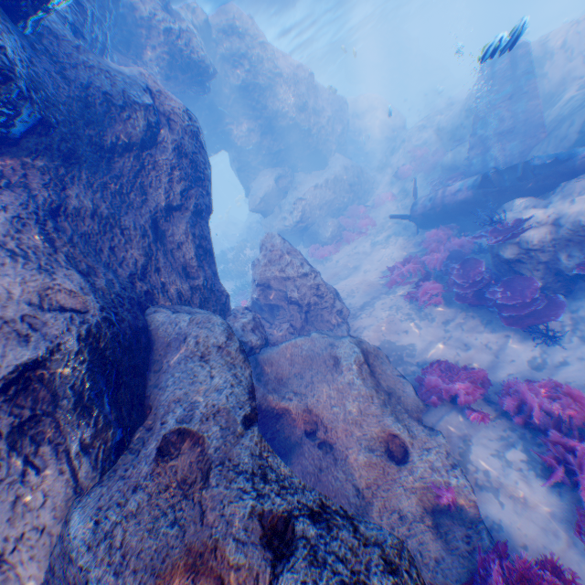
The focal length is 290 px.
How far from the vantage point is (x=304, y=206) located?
1725cm

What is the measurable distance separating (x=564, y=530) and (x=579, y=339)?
4.40 metres

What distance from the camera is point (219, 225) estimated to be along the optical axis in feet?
122

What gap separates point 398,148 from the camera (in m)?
21.4

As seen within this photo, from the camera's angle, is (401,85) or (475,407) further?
(401,85)

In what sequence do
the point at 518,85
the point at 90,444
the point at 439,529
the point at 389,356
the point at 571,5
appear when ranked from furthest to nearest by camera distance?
1. the point at 571,5
2. the point at 518,85
3. the point at 389,356
4. the point at 439,529
5. the point at 90,444

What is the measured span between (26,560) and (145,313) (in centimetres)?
340

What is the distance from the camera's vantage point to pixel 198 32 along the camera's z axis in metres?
12.5

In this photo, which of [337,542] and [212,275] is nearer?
[337,542]

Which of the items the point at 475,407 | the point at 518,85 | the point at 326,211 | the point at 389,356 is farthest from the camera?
the point at 326,211

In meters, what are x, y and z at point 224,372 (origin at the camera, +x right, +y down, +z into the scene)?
(-1.02, 1.20, 4.37)

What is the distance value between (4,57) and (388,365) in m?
8.43

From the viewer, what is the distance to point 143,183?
643 cm

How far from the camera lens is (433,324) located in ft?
29.6

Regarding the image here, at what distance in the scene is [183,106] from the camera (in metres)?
7.06

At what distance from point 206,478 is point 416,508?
3.53m

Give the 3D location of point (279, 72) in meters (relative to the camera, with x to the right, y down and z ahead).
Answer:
(-0.72, -11.93, 15.88)

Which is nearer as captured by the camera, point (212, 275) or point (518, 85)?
point (212, 275)

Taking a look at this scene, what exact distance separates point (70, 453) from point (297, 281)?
725 cm

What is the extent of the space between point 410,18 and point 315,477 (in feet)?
236

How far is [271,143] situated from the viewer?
18.4 metres

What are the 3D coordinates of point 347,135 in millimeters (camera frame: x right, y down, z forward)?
(4815, -13650, 25469)

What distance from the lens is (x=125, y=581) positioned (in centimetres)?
243
